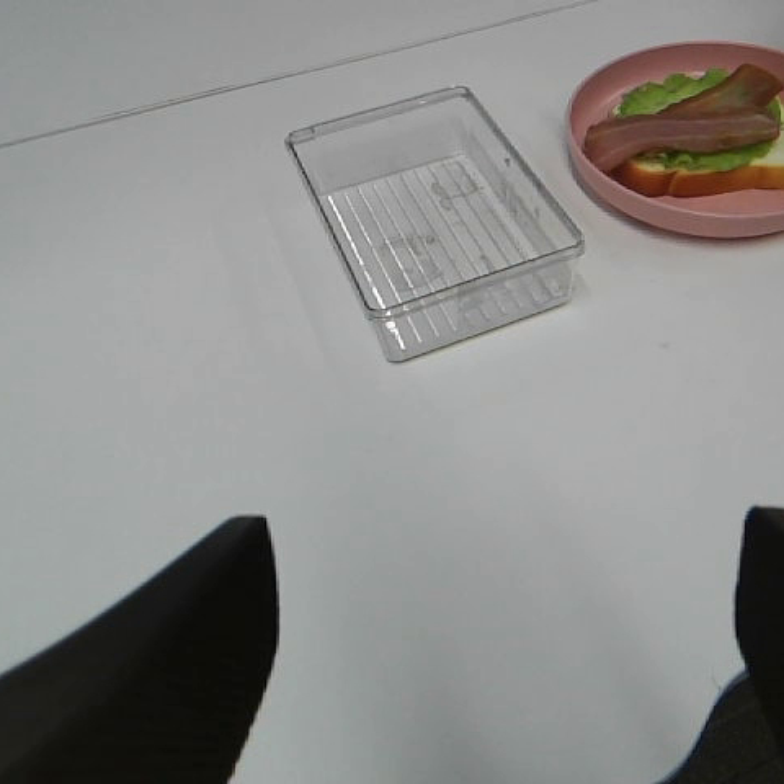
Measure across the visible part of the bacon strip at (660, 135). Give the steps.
True size ≈ 12.6 cm
Endpoints: (585, 150), (769, 114)
Apparent size = √((769 − 585)² + (150 − 114)²) = 187 px
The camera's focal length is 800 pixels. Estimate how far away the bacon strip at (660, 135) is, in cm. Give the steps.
Depth = focal length × true size / apparent size = 800 × 12.6 / 187 = 53.9 cm
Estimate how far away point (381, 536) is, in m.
0.400
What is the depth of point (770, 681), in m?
0.109
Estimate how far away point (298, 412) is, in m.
0.452
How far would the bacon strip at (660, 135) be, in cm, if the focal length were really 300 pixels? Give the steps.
Depth = focal length × true size / apparent size = 300 × 12.6 / 187 = 20.2 cm
